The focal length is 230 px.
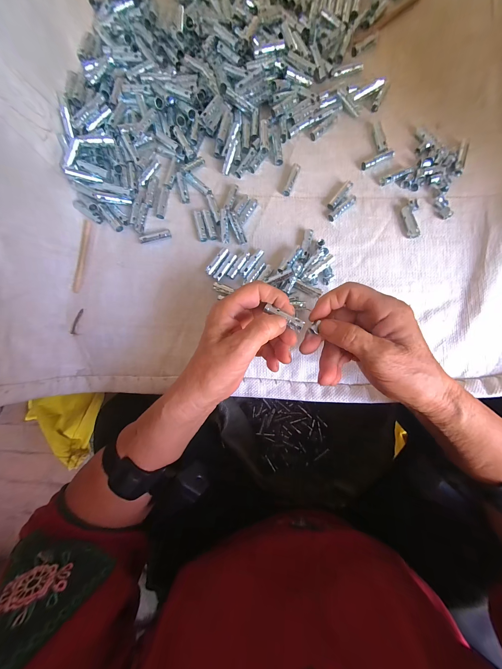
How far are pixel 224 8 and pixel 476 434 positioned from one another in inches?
22.64

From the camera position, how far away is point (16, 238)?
0.247 metres

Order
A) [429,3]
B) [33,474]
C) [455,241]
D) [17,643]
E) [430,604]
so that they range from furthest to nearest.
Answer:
[33,474]
[429,3]
[455,241]
[430,604]
[17,643]

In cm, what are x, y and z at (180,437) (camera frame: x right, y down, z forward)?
(-7.0, 10.2, 23.1)

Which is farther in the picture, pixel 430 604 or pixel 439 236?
pixel 439 236

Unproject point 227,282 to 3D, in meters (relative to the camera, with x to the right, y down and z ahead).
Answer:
(-0.029, -0.064, 0.286)

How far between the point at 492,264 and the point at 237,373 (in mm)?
321

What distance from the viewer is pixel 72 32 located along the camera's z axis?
304 mm

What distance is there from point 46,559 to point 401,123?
613 mm

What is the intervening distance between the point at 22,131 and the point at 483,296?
53.6cm

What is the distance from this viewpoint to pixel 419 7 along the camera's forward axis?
1.034 ft

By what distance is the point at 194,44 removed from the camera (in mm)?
316

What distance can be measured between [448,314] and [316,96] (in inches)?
12.65

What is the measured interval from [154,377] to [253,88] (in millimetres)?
384

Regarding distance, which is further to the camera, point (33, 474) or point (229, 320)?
point (33, 474)

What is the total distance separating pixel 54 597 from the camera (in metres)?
0.189

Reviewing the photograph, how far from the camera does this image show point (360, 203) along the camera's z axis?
296mm

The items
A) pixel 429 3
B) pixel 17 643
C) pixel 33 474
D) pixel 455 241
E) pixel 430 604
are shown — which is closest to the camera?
pixel 17 643

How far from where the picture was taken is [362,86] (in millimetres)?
306

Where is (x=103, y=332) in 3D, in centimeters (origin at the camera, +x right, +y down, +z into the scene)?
(-19.4, -0.3, 30.7)

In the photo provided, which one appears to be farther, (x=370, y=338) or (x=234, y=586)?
(x=234, y=586)

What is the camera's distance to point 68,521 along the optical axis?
0.231 meters

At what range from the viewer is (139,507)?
25.1cm
